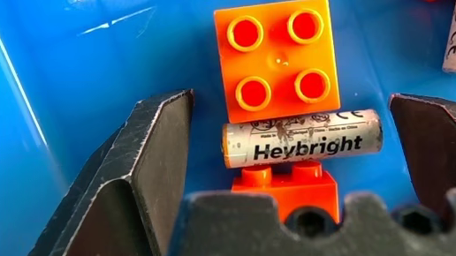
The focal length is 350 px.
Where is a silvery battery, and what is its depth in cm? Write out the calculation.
Position in the image: (301, 138)
Edge pixels: (222, 147), (381, 129)
Size in the image = √((381 − 222)² + (147 − 129)²) = 160 px
Physical size ≈ 4.6 cm
Distance from the camera = focal length × physical size / size in the image = 350 × 4.6 / 160 = 10.1 cm
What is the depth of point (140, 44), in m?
0.11
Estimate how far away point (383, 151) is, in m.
0.12
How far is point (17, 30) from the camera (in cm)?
10.8
